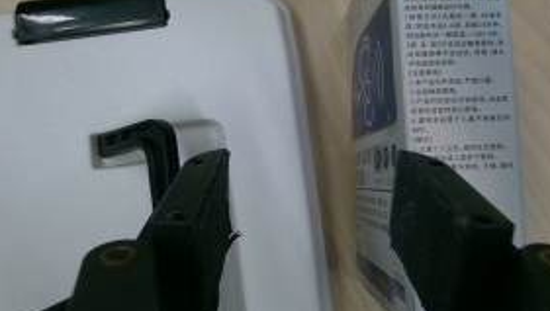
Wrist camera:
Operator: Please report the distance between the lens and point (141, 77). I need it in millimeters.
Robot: Roughly 187 millimeters.
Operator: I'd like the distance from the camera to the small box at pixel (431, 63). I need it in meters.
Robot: 0.129 meters, roughly.
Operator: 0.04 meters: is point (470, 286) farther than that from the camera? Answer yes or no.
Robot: yes
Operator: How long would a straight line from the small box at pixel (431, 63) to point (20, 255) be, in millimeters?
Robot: My estimate is 182 millimeters.
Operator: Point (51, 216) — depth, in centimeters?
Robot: Its depth is about 18.4 centimeters.
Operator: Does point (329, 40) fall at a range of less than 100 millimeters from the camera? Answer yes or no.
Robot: no
